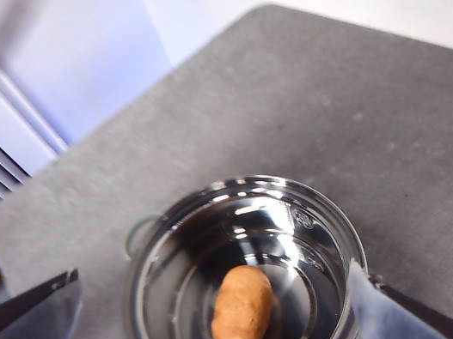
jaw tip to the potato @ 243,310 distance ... 255 mm.
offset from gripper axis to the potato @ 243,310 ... Right by 25 mm / down by 159 mm.
